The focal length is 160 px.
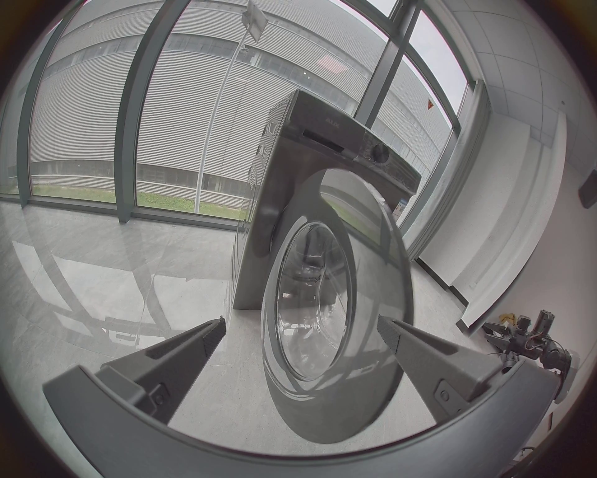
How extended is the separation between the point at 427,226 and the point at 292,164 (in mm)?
2202

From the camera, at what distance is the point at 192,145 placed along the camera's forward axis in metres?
0.824

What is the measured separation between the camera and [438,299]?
59.41 inches

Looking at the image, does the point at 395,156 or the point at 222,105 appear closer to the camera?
the point at 395,156

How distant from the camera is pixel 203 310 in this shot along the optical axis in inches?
24.07

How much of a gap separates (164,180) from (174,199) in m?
0.159

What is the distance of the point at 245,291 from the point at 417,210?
2.242 meters

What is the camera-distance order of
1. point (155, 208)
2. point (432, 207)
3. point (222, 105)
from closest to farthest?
point (222, 105) < point (155, 208) < point (432, 207)

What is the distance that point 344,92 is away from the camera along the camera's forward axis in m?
0.895

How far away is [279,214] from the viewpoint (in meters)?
0.453

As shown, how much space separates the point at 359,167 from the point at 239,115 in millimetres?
866

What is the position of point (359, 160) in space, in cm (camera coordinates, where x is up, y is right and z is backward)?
(22.1, 17.5, -41.3)

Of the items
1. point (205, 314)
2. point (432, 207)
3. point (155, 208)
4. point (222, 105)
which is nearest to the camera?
point (205, 314)

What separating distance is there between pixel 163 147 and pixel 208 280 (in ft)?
2.892

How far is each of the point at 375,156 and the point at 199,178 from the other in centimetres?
106.5

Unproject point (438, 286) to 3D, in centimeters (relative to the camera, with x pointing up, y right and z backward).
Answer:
(-72.0, 208.6, -186.0)

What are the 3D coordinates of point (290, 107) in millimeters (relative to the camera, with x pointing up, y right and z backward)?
(290, -16, -298)

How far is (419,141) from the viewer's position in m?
1.250

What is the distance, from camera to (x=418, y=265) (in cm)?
224.0

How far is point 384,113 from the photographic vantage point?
98.0 cm

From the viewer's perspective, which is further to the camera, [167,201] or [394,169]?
[167,201]

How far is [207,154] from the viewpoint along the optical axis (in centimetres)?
89.4

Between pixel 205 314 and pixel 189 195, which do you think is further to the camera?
pixel 189 195
